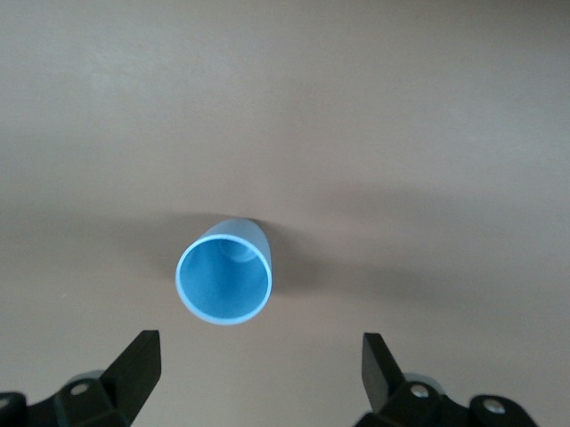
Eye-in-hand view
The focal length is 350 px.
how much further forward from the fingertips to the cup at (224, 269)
The cup at (224, 269) is 0.206 m ahead.
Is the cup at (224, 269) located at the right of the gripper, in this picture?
no
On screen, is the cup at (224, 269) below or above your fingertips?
The cup at (224, 269) appears above the fingertips in the picture.
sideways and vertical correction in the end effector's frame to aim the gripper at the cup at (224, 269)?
The gripper should go 0.054 m to the left and 0.022 m down.
